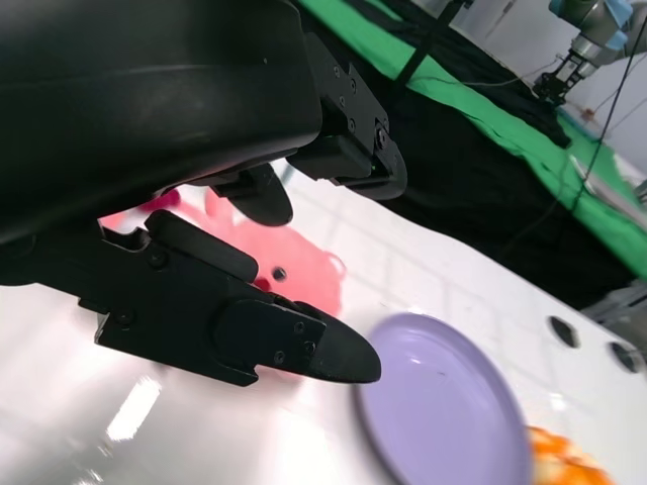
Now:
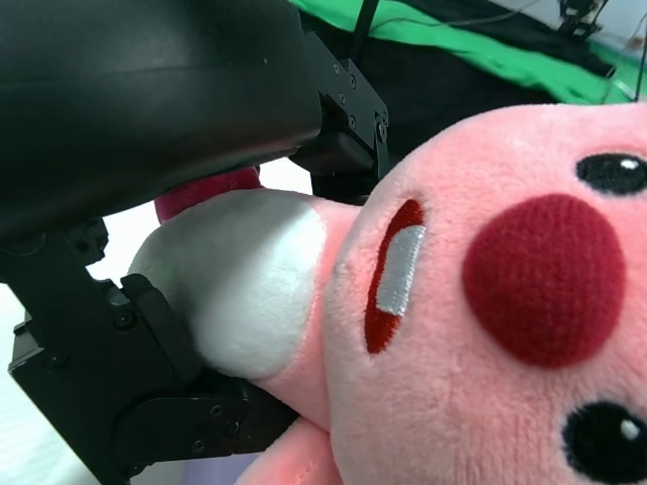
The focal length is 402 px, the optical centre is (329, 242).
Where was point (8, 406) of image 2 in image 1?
hidden
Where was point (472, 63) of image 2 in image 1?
[479, 128]
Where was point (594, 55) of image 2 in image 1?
[559, 126]
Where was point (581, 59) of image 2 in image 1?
[549, 129]
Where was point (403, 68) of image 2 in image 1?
[426, 118]
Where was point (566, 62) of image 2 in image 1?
[540, 131]
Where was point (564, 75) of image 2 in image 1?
[538, 147]
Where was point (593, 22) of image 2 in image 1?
[563, 97]
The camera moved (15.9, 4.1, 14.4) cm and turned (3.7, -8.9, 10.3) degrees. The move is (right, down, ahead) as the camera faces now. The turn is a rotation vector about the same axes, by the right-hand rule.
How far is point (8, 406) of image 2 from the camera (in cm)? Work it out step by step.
Same point in image 1: hidden, so can't triangulate
Estimated depth ≈ 19.4 cm
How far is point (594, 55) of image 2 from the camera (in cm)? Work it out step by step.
Same point in image 1: (559, 126)
Lens distortion: small
Without the rotation = (559, 126) rotated by (-3.7, 8.9, -10.3) degrees = (619, 95)
Disparity in y = 95 − 55 = 40 px
Pixels from centre = 95 − 242 = -147 px
Depth = (focal length × move down − pixels from centre × move ahead) / disparity = (402 × 4.1 − (-147) × 14.4) / 40 = (1648.2 − (-2116.8)) / 40 = 3765 / 40 = 94.1 cm
